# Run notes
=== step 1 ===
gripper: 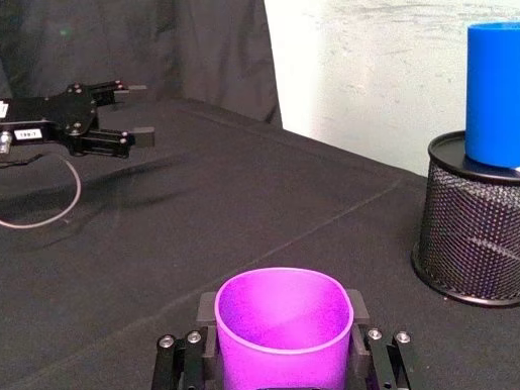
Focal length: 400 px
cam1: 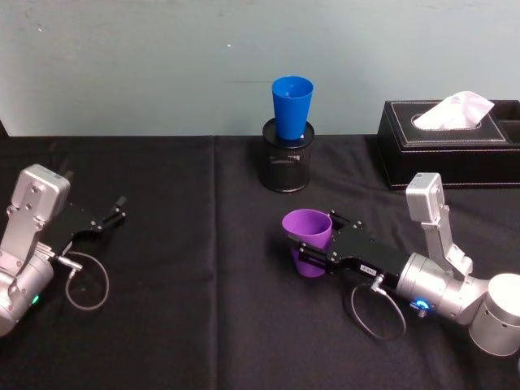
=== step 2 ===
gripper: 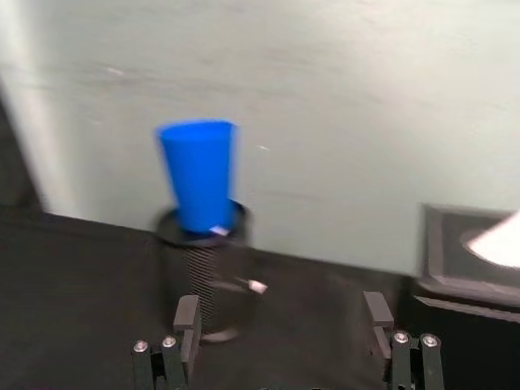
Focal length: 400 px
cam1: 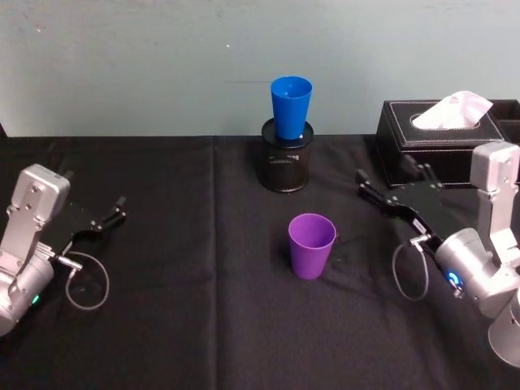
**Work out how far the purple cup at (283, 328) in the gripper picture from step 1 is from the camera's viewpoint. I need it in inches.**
Around 6.9 inches.

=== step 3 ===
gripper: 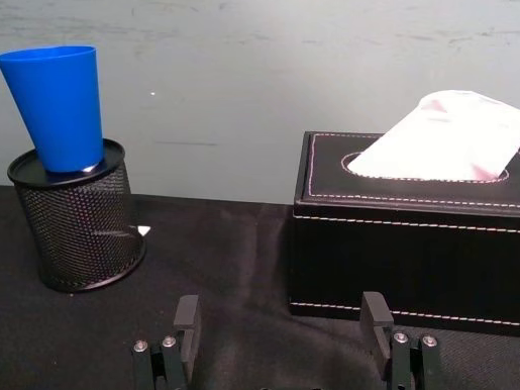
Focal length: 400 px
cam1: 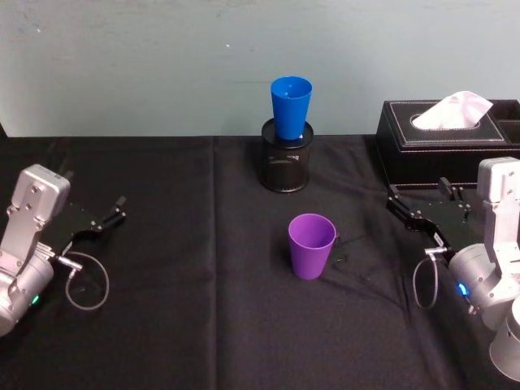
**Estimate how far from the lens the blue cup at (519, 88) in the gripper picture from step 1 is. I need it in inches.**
It's 8.8 inches away.

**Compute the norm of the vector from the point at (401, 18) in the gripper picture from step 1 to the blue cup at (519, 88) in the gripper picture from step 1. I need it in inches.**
Approximately 22.3 inches.

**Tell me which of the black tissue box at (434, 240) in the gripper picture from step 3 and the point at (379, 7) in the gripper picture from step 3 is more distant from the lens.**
The point at (379, 7) in the gripper picture from step 3 is further.

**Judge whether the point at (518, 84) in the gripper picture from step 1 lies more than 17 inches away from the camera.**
No

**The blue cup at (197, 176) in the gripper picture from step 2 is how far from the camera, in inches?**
The camera is 11.8 inches from the blue cup at (197, 176) in the gripper picture from step 2.

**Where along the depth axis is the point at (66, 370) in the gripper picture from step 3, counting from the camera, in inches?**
About 9.9 inches.

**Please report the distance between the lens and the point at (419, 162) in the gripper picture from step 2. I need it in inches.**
Looks like 24.7 inches.

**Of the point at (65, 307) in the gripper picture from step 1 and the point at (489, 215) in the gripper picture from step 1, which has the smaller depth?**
The nearer one is the point at (489, 215) in the gripper picture from step 1.

